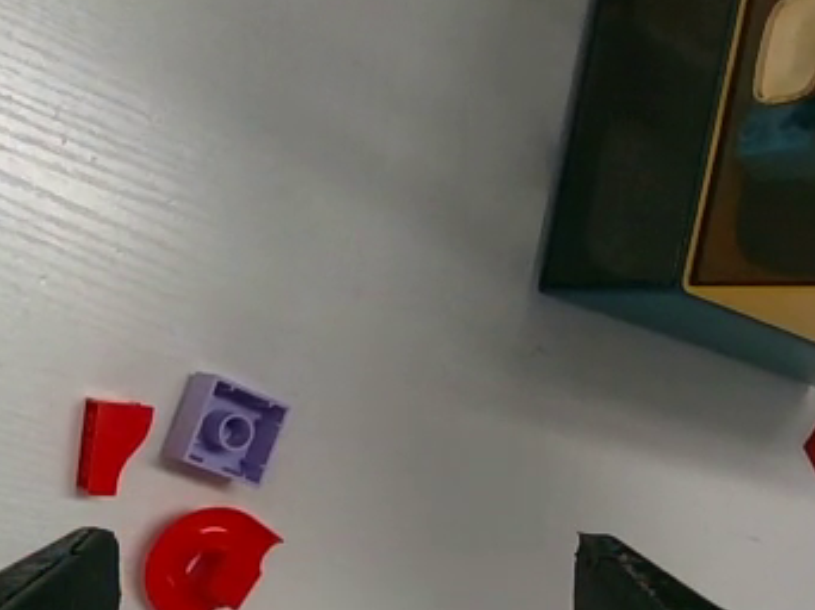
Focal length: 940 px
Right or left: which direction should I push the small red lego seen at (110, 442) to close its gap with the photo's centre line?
right
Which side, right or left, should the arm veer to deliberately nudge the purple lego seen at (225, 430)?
left
